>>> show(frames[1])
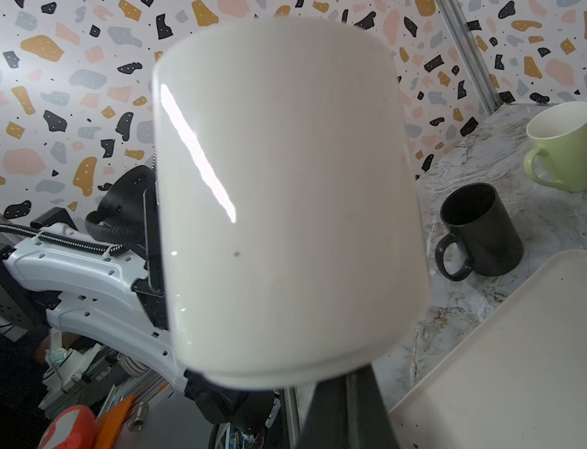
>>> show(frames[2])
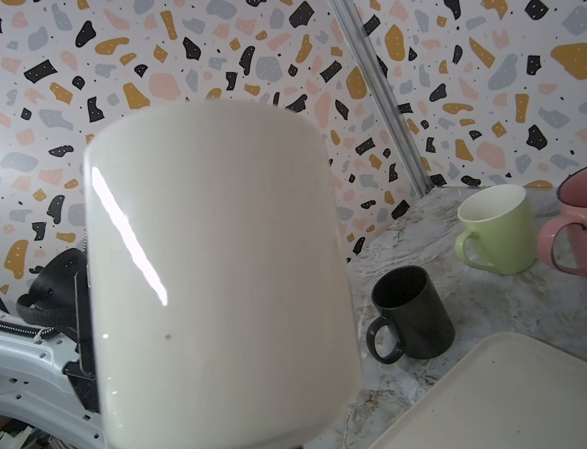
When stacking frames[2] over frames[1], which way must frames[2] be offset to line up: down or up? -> Up
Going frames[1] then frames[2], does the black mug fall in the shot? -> Yes
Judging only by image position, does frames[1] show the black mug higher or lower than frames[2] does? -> Higher
